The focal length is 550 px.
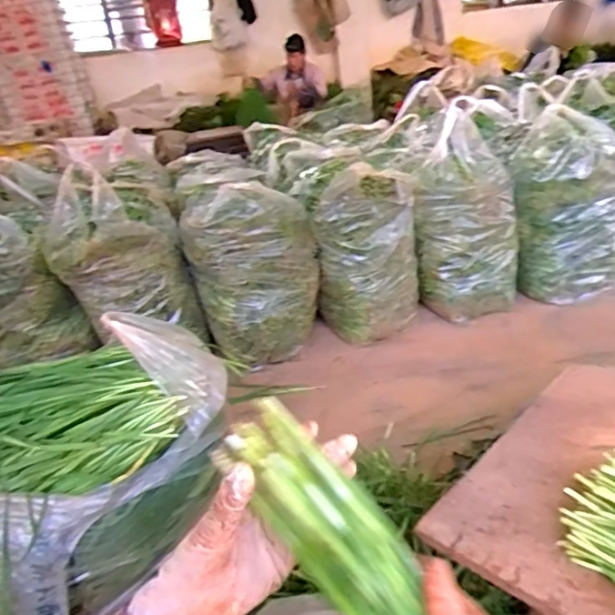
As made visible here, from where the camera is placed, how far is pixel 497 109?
76.69 inches

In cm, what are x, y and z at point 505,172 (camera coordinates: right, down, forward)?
(58.3, -39.8, 161.2)

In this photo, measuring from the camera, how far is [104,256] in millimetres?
1349

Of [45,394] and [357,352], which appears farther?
[357,352]

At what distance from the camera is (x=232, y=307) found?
1502 millimetres

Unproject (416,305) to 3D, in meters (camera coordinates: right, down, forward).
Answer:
(0.333, -0.007, 1.673)

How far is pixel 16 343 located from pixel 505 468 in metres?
1.283

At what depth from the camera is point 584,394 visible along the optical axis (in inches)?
28.66

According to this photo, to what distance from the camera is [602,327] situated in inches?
64.50

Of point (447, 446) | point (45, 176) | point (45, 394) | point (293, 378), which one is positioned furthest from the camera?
point (45, 176)

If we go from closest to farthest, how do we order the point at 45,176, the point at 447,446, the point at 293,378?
the point at 447,446 < the point at 293,378 < the point at 45,176

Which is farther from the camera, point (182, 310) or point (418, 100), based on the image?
point (418, 100)

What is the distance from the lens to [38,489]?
59.6 cm

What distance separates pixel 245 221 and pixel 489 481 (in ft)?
3.285

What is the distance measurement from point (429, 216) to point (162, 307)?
0.802 metres

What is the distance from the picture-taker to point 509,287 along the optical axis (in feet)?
5.459

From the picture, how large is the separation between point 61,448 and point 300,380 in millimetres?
941

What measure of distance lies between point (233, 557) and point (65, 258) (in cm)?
118.1

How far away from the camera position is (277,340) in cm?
153.7

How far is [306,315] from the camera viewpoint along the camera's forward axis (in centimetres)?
155.9

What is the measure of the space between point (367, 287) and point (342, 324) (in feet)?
0.445

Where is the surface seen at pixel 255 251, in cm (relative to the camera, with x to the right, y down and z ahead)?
(-14.2, -15.2, 148.7)
